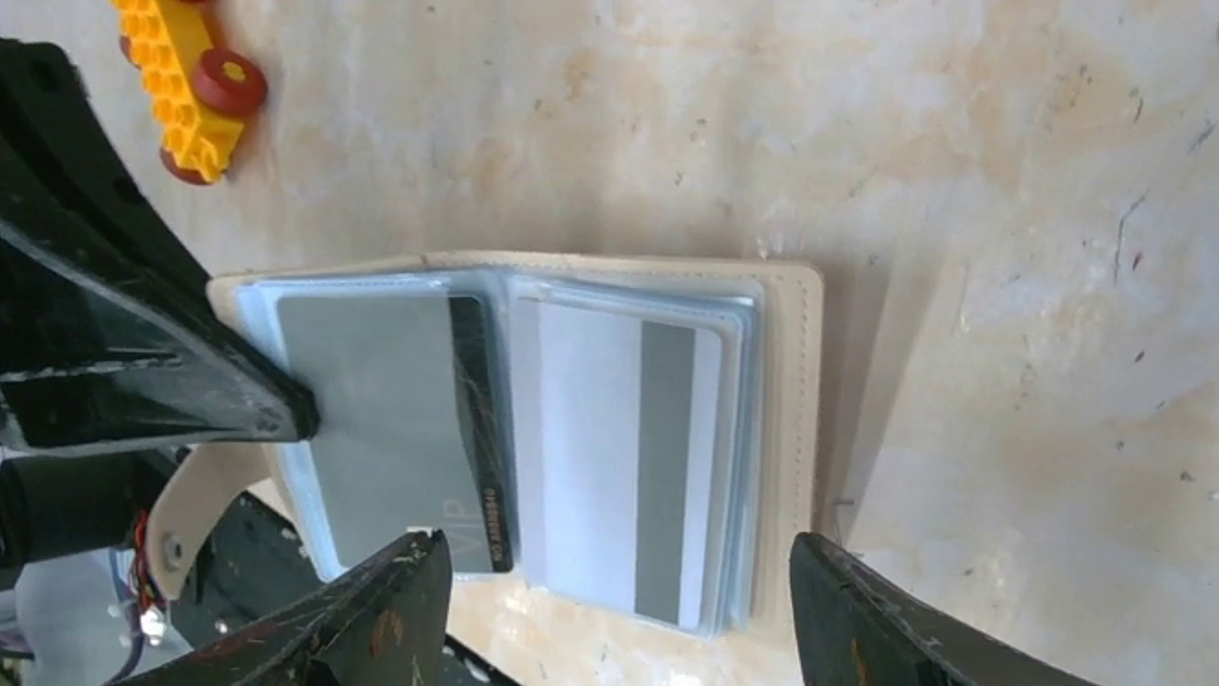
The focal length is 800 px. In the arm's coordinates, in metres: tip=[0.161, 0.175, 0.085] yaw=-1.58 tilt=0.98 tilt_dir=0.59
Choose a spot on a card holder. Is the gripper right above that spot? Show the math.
Card holder: pixel (556, 409)
Spot straight below the gripper: (786, 493)
Gap right in the picture ~ -0.049 m
Gap up in the picture ~ 0.021 m
Picture right, in the arm's axes = (cos(yaw), sin(yaw)) = (cos(-1.58), sin(-1.58)) = (-0.009, -1.000)
Picture up, in the arm's axes = (-sin(yaw), cos(yaw)) = (1.000, -0.009)
Move = gap right * picture right + gap up * picture up = -0.049 * (-0.009, -1.000) + 0.021 * (1.000, -0.009) = (0.021, 0.049) m
Target = tip + move = (0.161, 0.175) + (0.021, 0.049) = (0.182, 0.224) m
Distance to move = sqrt(0.021**2 + 0.049**2) = 0.053 m
Lined up (within 0.02 m)? 0.053 >= 0.02, so no
